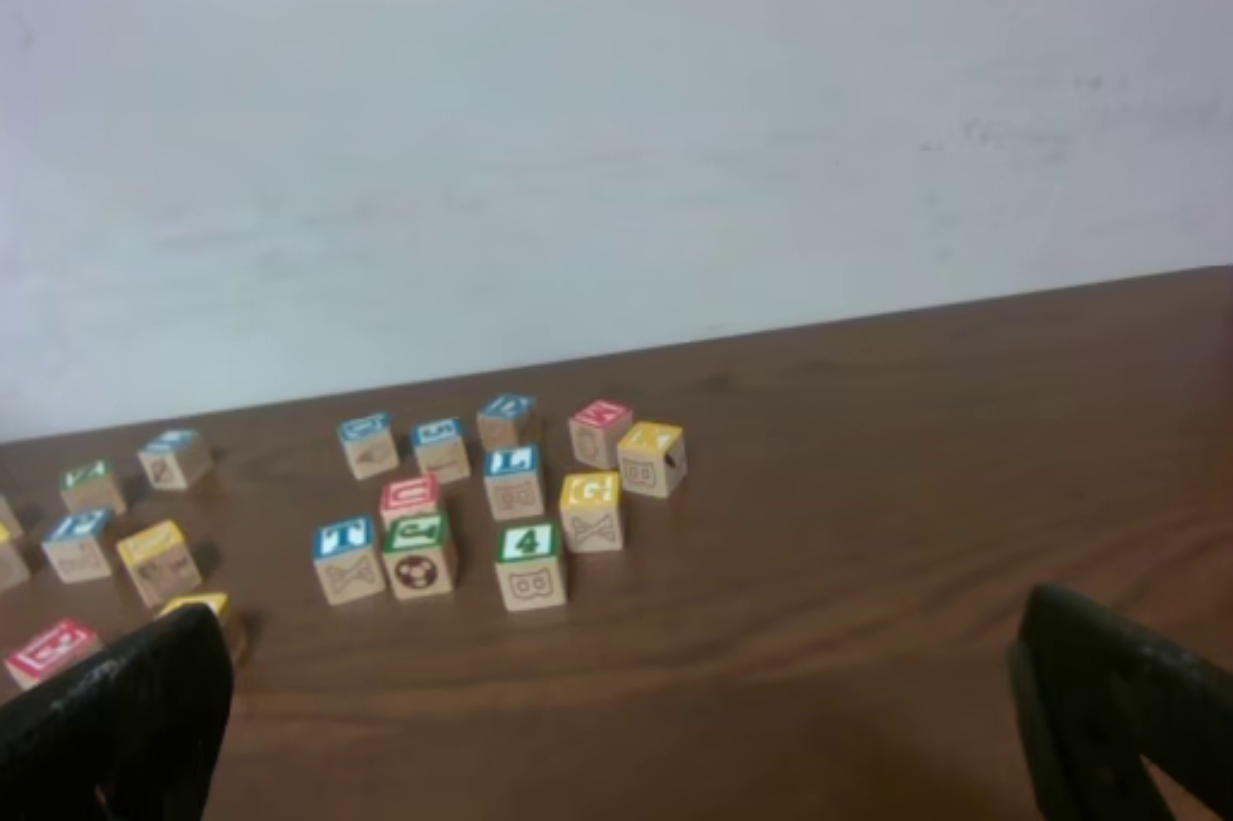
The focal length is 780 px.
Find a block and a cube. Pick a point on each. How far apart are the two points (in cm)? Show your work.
Block: pixel (530, 561), depth ≈ 36.9 cm
Cube: pixel (350, 570), depth ≈ 39.7 cm
Gap in the image plane ≈ 9.5 cm
Depth gap = 39.7 − 36.9 = 2.8 cm
Straight-line distance = √(gap in the image plane² + depth gap²) = √(9.5² + 2.8²) = 9.9 cm
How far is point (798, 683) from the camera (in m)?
0.321
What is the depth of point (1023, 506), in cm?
40.2
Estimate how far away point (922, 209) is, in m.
0.608
